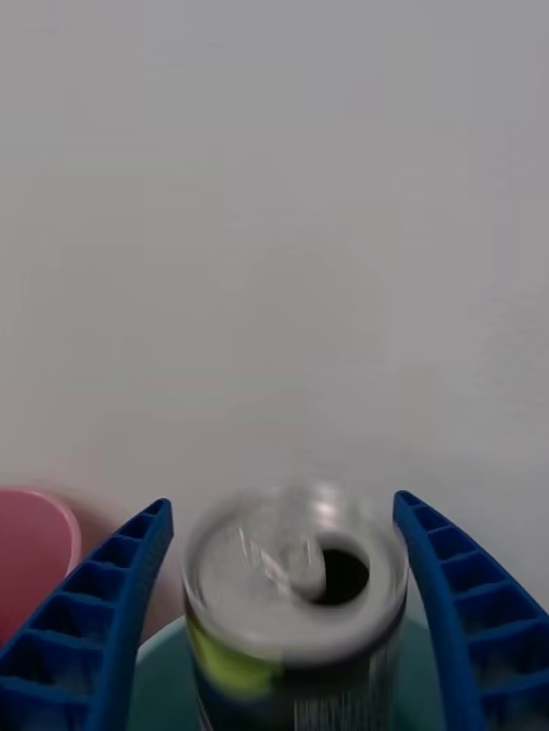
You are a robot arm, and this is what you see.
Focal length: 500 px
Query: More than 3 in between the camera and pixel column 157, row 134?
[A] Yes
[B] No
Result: A
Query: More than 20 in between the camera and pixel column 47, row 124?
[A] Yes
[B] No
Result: B
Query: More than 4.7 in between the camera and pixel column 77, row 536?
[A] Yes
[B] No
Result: A
